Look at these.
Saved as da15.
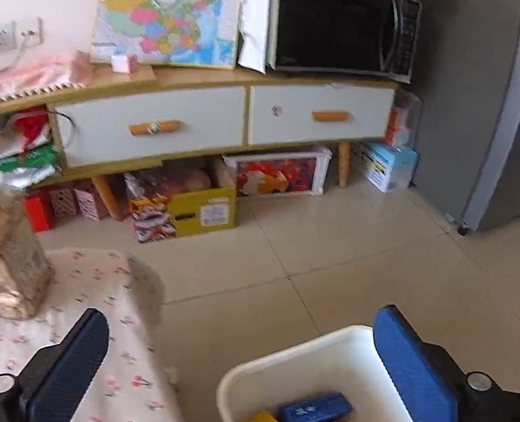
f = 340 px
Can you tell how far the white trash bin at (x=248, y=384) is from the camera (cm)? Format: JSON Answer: {"answer_cm": 35.6}
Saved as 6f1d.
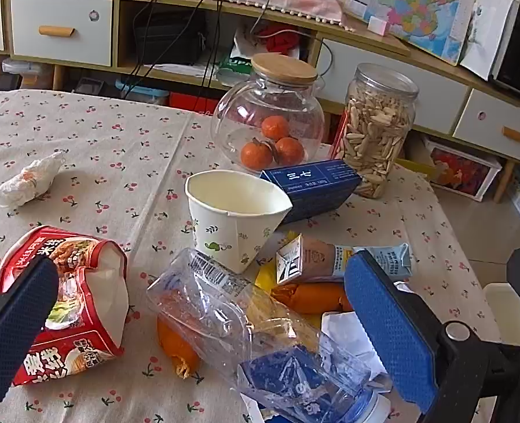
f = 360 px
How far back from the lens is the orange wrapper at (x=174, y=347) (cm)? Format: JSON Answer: {"answer_cm": 23.9}
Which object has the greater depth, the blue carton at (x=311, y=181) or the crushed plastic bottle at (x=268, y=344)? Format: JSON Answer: {"answer": "blue carton"}
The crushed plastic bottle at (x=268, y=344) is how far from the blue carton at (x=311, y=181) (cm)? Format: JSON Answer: {"answer_cm": 18.4}
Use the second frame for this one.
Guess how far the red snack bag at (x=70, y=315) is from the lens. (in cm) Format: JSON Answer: {"answer_cm": 20.0}
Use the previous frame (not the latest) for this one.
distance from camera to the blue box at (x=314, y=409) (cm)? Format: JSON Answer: {"answer_cm": 44.3}
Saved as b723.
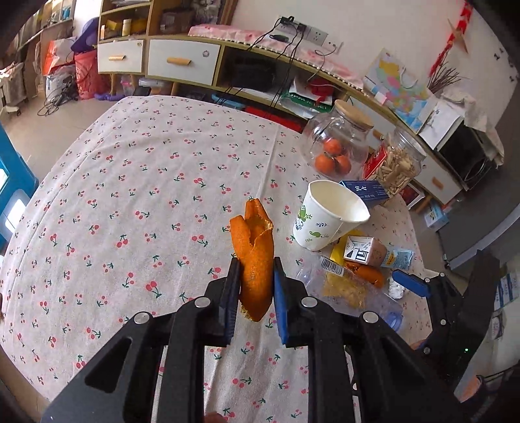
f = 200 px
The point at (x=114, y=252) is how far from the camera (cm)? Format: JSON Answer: {"answer_cm": 17.9}
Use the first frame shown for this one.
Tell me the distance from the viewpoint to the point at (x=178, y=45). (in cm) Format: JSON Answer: {"answer_cm": 85.4}
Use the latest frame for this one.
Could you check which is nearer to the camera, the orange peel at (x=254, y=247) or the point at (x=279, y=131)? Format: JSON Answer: {"answer": "orange peel at (x=254, y=247)"}
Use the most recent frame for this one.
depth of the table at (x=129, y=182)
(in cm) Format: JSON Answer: {"answer_cm": 23.2}
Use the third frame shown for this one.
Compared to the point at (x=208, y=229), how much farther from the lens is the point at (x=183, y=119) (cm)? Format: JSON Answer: {"answer_cm": 10.5}
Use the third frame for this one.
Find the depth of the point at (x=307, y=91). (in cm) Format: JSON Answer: {"answer_cm": 74.0}
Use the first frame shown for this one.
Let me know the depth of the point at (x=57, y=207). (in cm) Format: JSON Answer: {"answer_cm": 91.9}
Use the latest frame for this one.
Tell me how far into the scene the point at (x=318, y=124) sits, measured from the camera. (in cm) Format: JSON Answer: {"answer_cm": 31.8}
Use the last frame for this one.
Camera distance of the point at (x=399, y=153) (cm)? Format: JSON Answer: {"answer_cm": 28.7}
